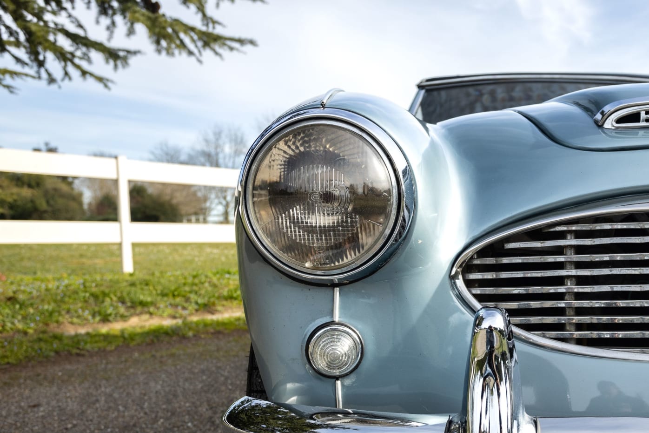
Prompt: How wide is the headlight glass, so I know how far to open the claw?
Response: 17.9 cm.

Prompt: What's the camera's distance to the headlight glass?
Response: 92.5 cm.

Prompt: Give the depth of the round turn signal lamp relative to the camera.
Response: 93.6 cm.

Prompt: 10 cm of clearance, enough for the round turn signal lamp?
Response: Yes.

